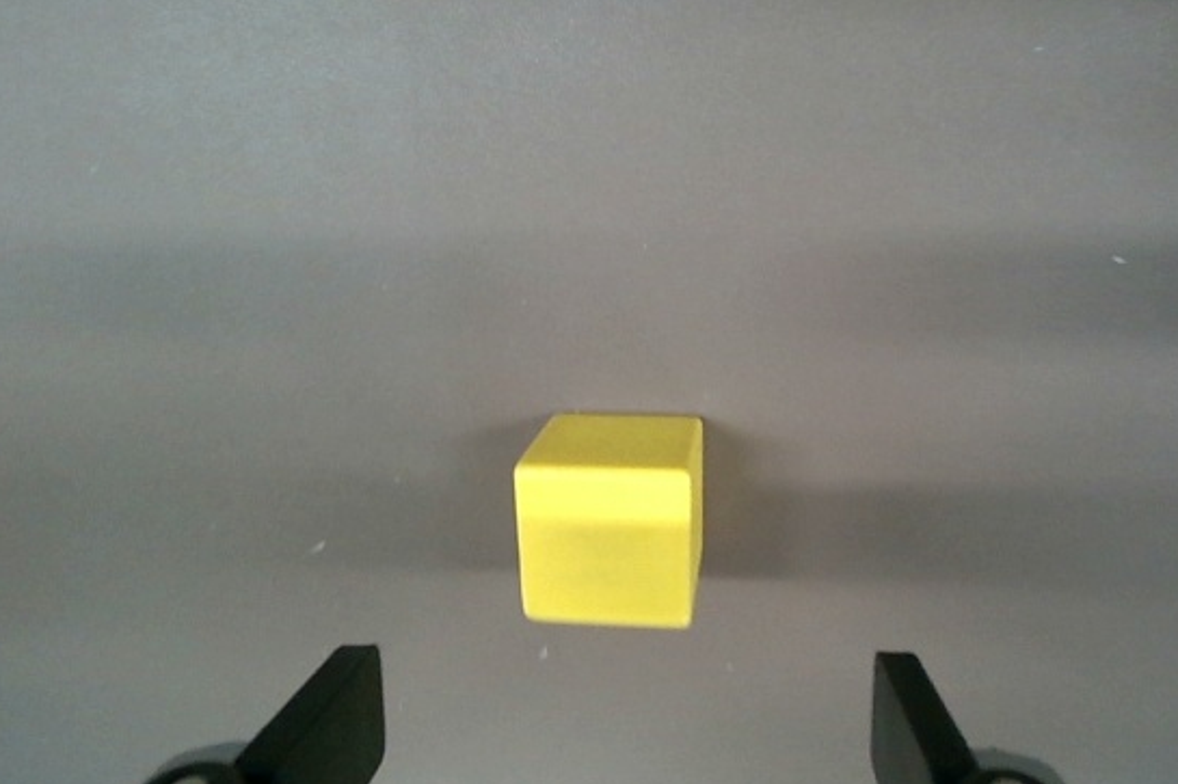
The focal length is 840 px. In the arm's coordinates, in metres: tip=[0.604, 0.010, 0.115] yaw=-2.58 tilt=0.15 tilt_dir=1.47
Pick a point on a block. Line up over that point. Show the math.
Block: pixel (610, 484)
Spot straight below the gripper: (673, 521)
Offset right in the picture ~ -0.017 m
Offset up in the picture ~ 0.010 m
Picture right, in the arm's axes = (cos(yaw), sin(yaw)) = (cos(-2.58), sin(-2.58)) = (-0.846, -0.533)
Picture up, in the arm's axes = (-sin(yaw), cos(yaw)) = (0.533, -0.846)
Move = offset right * picture right + offset up * picture up = -0.017 * (-0.846, -0.533) + 0.010 * (0.533, -0.846) = (0.020, 0.001) m
Target = tip + move = (0.604, 0.010) + (0.020, 0.001) = (0.624, 0.011) m
Distance to move = sqrt(0.020**2 + 0.001**2) = 0.02002 m
Lined up already (within 0.02 m)? 0.02002 >= 0.02, so no
